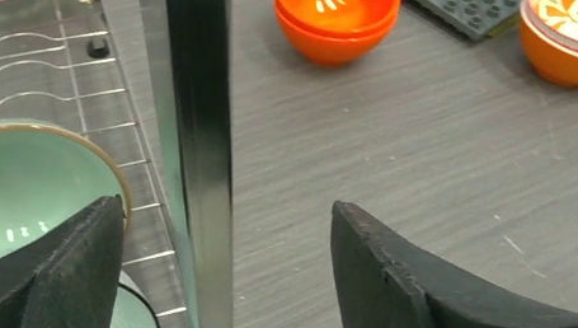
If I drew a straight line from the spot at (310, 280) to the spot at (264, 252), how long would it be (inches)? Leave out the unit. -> 1.5
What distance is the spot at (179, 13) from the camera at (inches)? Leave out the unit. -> 3.2
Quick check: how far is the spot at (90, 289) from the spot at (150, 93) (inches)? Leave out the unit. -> 15.4
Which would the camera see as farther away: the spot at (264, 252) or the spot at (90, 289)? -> spot at (264, 252)
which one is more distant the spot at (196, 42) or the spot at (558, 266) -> spot at (558, 266)
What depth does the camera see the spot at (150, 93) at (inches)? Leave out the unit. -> 19.0
